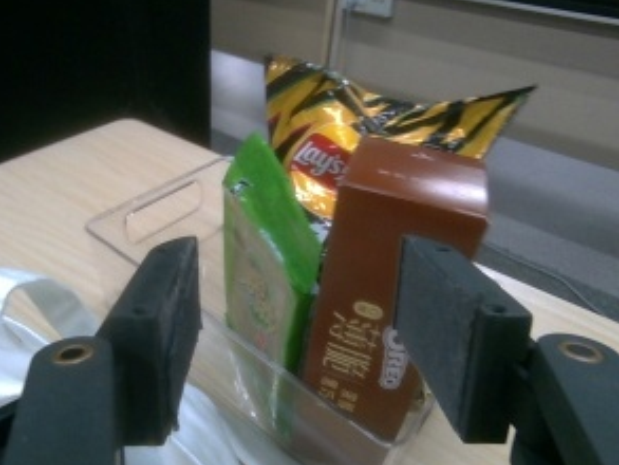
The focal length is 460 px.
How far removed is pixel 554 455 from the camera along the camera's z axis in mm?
68

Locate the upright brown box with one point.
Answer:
(385, 294)

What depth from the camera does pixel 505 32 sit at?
1315 millimetres

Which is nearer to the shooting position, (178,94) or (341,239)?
(341,239)

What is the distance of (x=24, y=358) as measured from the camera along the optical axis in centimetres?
20.8

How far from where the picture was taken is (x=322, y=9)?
153.0cm

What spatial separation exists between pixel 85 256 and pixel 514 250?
1.429 meters

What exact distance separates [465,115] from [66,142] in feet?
1.657

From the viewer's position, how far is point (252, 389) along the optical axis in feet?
0.896

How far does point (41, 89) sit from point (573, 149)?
4.923 ft

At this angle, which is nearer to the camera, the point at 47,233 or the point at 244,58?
the point at 47,233

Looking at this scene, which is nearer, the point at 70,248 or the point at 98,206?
the point at 70,248

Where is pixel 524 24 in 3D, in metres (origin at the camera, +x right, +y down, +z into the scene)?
(0.559, -0.546, 1.284)

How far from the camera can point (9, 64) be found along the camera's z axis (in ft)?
3.687

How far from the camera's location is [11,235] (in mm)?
411

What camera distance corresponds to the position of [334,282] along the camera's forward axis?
0.642ft

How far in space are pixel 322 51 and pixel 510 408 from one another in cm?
165.9

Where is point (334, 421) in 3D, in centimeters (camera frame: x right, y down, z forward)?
(1.2, 9.5, 23.3)
